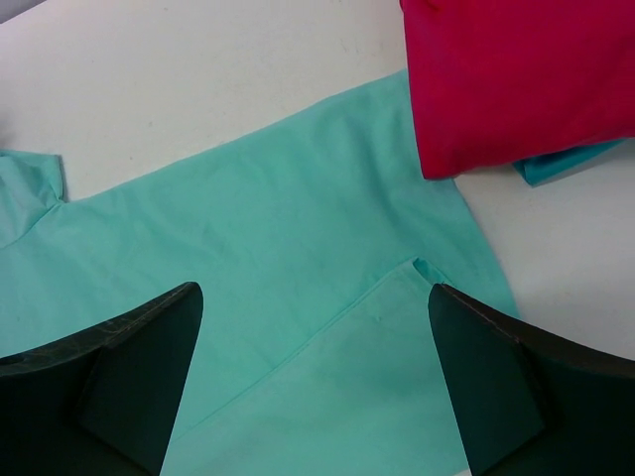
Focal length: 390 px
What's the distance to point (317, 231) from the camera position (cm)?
32.2 cm

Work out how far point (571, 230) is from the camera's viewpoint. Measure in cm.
27.6 cm

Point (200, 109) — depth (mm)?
372 mm

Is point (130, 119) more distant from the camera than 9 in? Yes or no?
yes

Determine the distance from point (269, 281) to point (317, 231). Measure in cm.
5.7 cm

